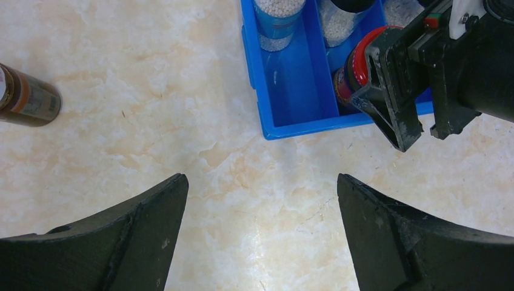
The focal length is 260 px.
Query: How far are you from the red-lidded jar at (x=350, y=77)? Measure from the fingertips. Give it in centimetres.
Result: 17.8 centimeters.
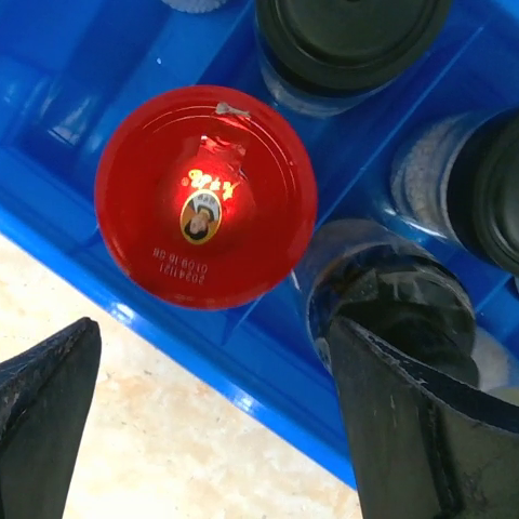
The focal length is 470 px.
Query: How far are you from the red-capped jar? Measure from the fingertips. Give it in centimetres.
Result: 4.1 centimeters.
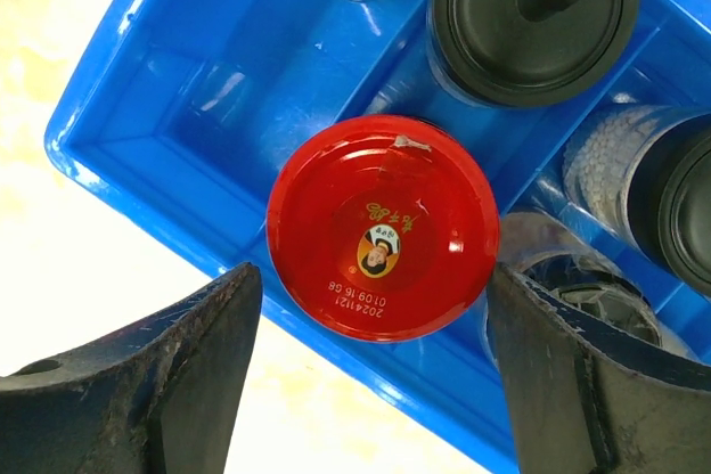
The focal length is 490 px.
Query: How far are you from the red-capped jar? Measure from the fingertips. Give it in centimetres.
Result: 2.0 centimeters.
